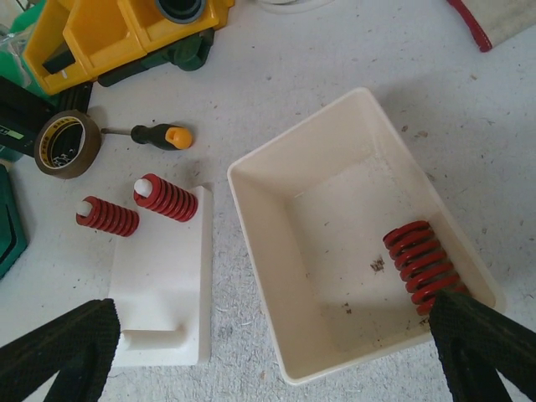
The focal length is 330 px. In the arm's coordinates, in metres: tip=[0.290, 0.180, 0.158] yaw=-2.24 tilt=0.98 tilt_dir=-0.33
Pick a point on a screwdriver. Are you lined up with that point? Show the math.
Screwdriver: at (168, 137)
Spot straight below the gripper: (371, 332)
Offset right in the image ≈ -0.182 m
Offset up in the image ≈ 0.194 m
Image right, in the arm's axes = (cos(yaw), sin(yaw)) = (cos(-2.24), sin(-2.24)) = (-0.620, -0.784)
Image up, in the arm's axes = (-sin(yaw), cos(yaw)) = (0.784, -0.620)
Move = offset right × image right + offset up × image up = -0.182 × (-0.620, -0.784) + 0.194 × (0.784, -0.620) = (0.265, 0.022) m
New position = tip + move = (0.290, 0.180) + (0.265, 0.022) = (0.555, 0.202) m
Length of the move = √(0.265² + 0.022²) = 0.266 m
Lined up (within 0.02 m)? 0.266 ≥ 0.02, so no
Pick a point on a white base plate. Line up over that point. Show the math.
White base plate: at (161, 285)
Spot straight below the gripper: (371, 332)
Offset right in the image ≈ -0.182 m
Offset up in the image ≈ 0.043 m
Image right, in the arm's axes = (cos(yaw), sin(yaw)) = (cos(-2.24), sin(-2.24)) = (-0.620, -0.784)
Image up, in the arm's axes = (-sin(yaw), cos(yaw)) = (0.784, -0.620)
Move = offset right × image right + offset up × image up = -0.182 × (-0.620, -0.784) + 0.043 × (0.784, -0.620) = (0.147, 0.116) m
New position = tip + move = (0.290, 0.180) + (0.147, 0.116) = (0.437, 0.296) m
Length of the move = √(0.147² + 0.116²) = 0.187 m
Lined up before moving (within 0.02 m)? 0.187 ≥ 0.02, so no
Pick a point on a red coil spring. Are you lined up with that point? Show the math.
Red coil spring: at (168, 200)
Spot straight below the gripper: (371, 332)
Offset right in the image ≈ -0.147 m
Offset up in the image ≈ 0.105 m
Image right, in the arm's axes = (cos(yaw), sin(yaw)) = (cos(-2.24), sin(-2.24)) = (-0.620, -0.784)
Image up, in the arm's axes = (-sin(yaw), cos(yaw)) = (0.784, -0.620)
Move = offset right × image right + offset up × image up = -0.147 × (-0.620, -0.784) + 0.105 × (0.784, -0.620) = (0.173, 0.050) m
New position = tip + move = (0.290, 0.180) + (0.173, 0.050) = (0.463, 0.230) m
Length of the move = √(0.173² + 0.050²) = 0.180 m
Lined up (within 0.02 m)? 0.180 ≥ 0.02, so no
